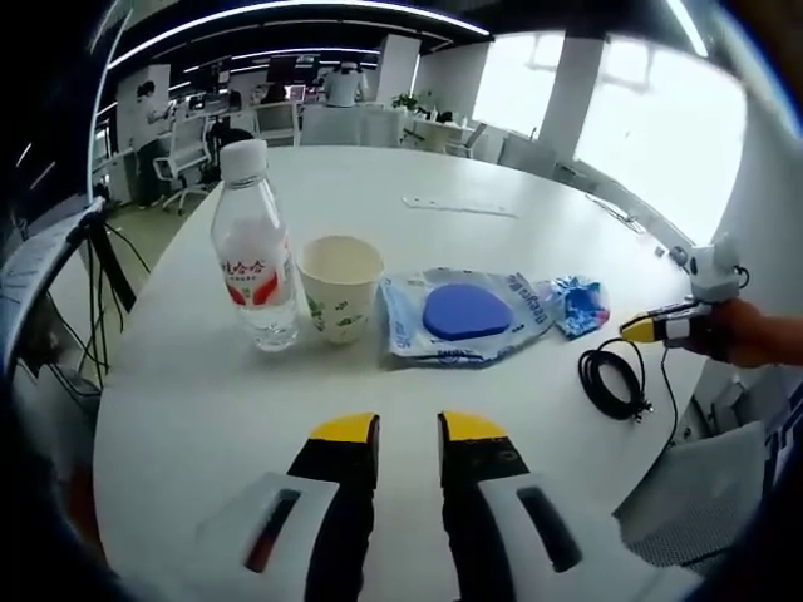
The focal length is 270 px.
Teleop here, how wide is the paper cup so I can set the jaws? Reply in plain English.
The real-world width of the paper cup is close to 0.059 meters.
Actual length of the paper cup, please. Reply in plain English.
Measured along its longest side, the paper cup is about 0.090 meters.
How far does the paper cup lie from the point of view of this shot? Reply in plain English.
In this image, the depth of the paper cup is roughly 0.186 meters.
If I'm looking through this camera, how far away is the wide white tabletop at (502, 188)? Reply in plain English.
The picture puts the wide white tabletop at a depth of 0.774 meters.
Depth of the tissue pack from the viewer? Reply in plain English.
The depth at the tissue pack is 0.346 meters.
